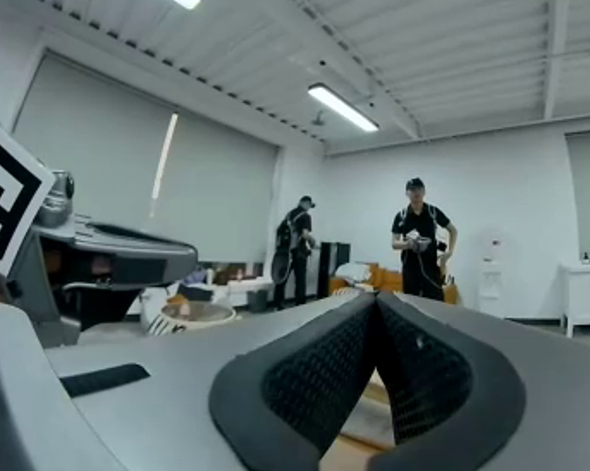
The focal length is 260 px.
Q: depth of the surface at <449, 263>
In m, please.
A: 3.12
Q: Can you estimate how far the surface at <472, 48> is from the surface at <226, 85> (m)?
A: 2.93
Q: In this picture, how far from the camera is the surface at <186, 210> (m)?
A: 3.50
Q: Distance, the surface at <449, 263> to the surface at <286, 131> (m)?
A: 3.23
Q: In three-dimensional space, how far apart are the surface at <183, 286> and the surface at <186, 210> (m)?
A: 0.97
